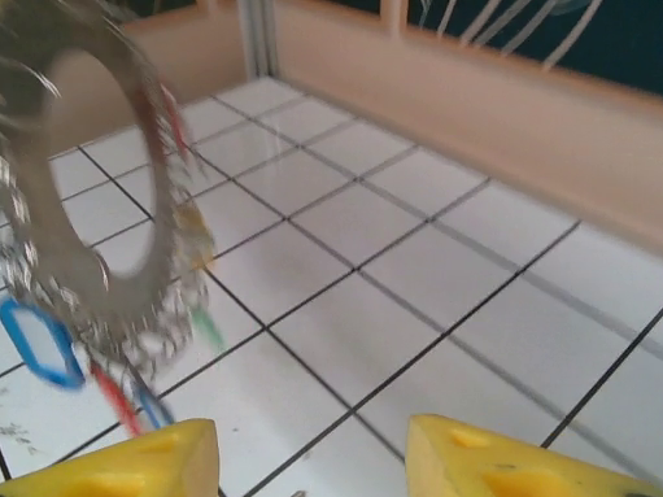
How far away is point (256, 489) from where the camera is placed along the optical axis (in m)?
0.311

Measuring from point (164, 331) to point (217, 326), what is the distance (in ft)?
0.762

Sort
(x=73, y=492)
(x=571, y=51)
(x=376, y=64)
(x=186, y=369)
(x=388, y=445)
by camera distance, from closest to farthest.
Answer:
(x=73, y=492), (x=388, y=445), (x=186, y=369), (x=571, y=51), (x=376, y=64)

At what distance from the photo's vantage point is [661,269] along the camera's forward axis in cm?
45.2

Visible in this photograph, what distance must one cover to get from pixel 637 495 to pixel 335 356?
328 mm

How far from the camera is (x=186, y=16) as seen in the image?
718 mm

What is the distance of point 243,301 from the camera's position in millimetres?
430

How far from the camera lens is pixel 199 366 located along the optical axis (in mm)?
380

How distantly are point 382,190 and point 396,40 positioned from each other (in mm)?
205

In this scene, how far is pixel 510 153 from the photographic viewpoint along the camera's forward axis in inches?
22.69

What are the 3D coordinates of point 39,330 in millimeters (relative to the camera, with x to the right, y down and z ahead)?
(-94, 26, 159)

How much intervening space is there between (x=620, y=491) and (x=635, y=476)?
311 mm

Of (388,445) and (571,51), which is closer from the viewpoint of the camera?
(388,445)

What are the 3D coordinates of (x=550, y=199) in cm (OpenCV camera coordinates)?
(22.7, -5.1, 54.4)

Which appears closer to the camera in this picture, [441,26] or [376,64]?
[441,26]

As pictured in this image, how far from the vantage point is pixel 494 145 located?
587mm

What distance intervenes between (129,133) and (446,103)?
1.329 ft

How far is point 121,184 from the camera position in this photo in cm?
56.8

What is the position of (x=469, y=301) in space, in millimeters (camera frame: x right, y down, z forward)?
(112, 44, 426)

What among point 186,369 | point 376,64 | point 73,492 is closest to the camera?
point 73,492

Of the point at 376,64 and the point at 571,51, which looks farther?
the point at 376,64

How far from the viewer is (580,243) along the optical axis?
0.478 metres

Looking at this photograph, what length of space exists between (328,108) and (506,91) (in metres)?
0.240
